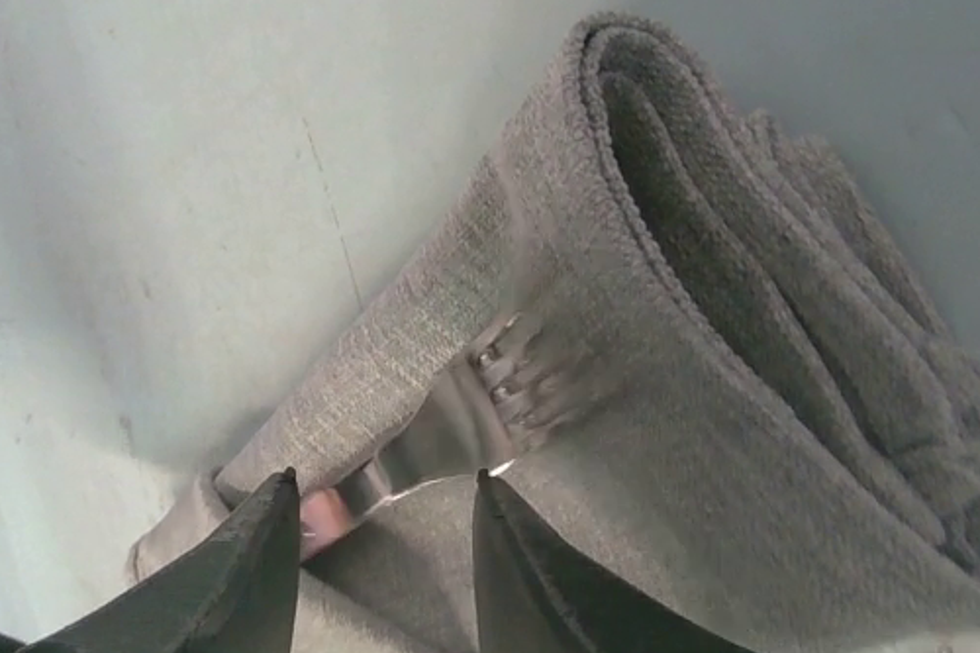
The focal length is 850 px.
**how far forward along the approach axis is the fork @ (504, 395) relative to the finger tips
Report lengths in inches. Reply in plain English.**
Close to 0.3 in.

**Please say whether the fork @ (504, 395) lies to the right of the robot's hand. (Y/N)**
Y

